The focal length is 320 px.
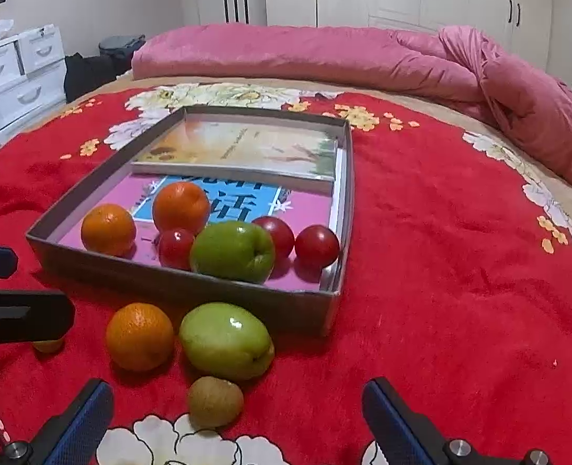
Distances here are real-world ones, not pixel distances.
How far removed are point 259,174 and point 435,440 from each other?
0.261 meters

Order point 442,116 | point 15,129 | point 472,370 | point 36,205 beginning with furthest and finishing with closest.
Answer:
point 15,129
point 442,116
point 36,205
point 472,370

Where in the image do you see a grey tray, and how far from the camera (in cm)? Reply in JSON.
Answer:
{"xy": [118, 280], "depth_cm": 18.1}

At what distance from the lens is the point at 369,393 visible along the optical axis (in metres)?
0.103

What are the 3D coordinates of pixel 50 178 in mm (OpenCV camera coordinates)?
(-279, -80, 310)

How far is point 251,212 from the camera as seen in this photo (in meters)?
0.261

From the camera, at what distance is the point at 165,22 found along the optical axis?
2478mm

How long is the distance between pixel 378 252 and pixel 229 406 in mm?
150

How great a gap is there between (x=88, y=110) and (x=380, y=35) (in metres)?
1.038

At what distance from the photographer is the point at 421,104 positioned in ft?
2.081

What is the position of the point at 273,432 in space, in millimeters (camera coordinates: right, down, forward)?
(-3, 93, 129)

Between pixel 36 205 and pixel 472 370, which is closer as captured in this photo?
pixel 472 370

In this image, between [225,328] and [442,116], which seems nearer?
[225,328]

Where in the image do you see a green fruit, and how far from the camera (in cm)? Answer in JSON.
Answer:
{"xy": [227, 340], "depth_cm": 14.4}

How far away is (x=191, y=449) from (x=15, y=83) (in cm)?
161.0

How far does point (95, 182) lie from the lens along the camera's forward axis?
0.862 ft

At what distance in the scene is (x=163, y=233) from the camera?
212 mm

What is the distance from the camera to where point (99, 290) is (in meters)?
0.188

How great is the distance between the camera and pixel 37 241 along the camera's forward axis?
0.585ft
